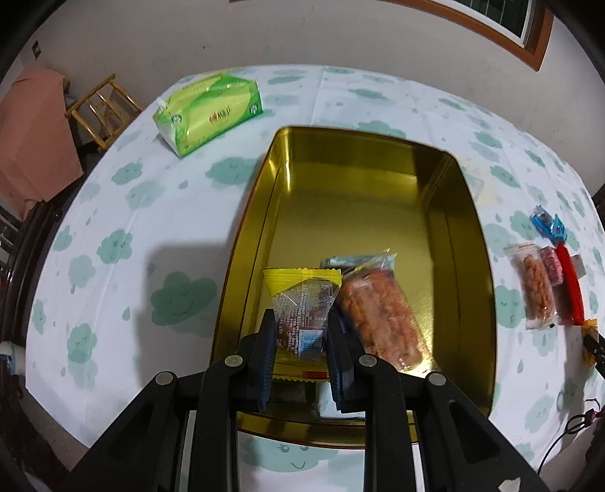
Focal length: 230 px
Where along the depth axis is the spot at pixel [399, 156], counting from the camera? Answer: 199 millimeters, roughly.
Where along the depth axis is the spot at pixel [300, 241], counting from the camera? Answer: 193 millimeters, roughly.
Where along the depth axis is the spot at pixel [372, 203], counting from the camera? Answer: 208 millimeters, roughly.
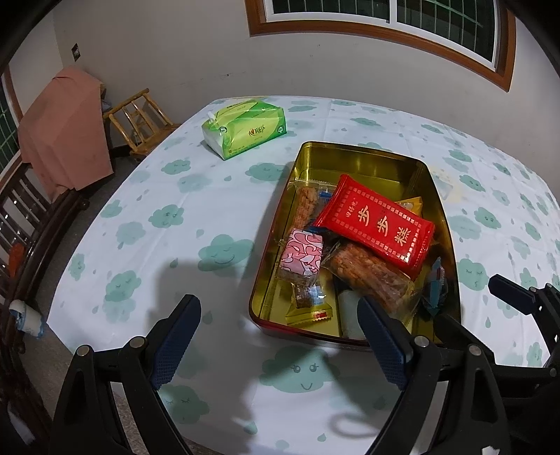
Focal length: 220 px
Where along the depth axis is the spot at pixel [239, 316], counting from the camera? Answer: 193 millimeters, roughly.
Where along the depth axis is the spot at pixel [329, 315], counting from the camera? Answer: 178 millimeters, roughly.
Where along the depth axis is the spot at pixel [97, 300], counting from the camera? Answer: 208 millimeters, roughly.
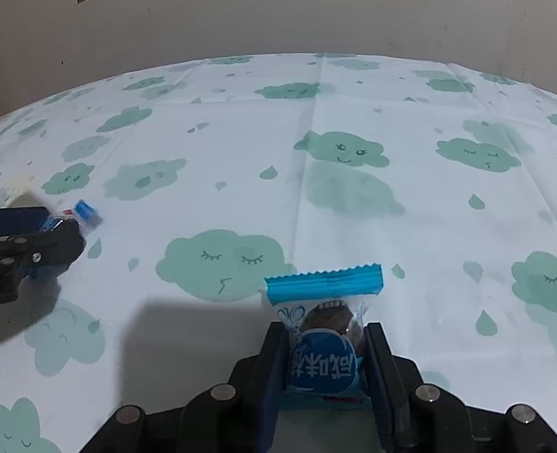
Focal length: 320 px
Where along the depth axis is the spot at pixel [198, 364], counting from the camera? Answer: 122 millimeters, roughly.
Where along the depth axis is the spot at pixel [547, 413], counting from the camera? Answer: 81 millimeters, roughly.
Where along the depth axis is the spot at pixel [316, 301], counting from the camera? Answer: 111 millimeters, roughly.
